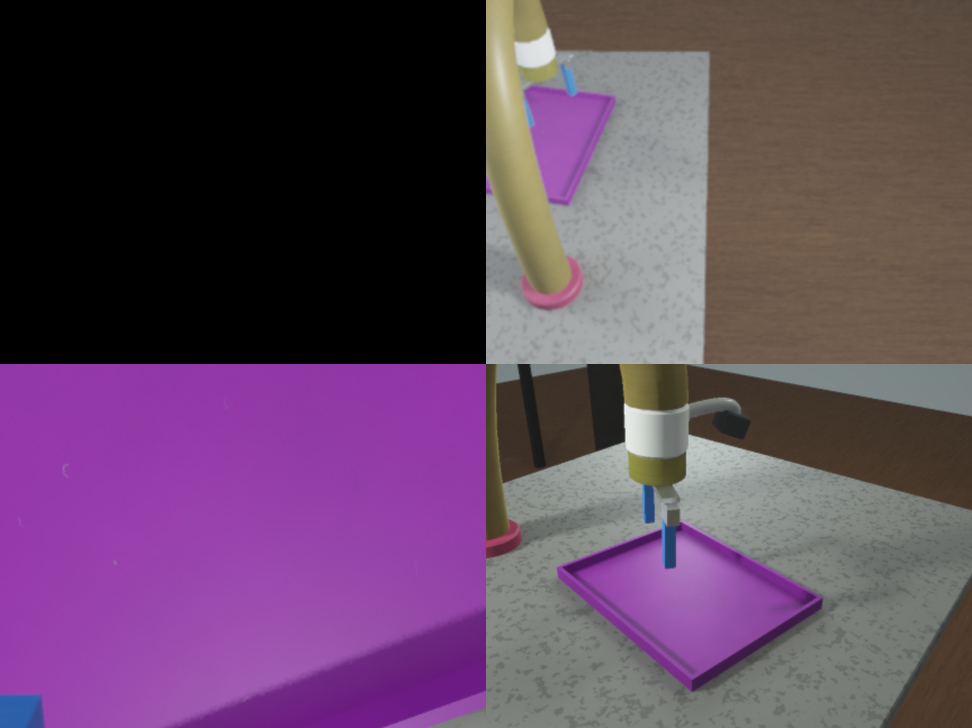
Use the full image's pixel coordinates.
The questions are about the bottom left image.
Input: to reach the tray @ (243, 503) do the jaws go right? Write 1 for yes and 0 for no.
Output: 0
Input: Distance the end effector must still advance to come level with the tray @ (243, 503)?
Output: 3.4in
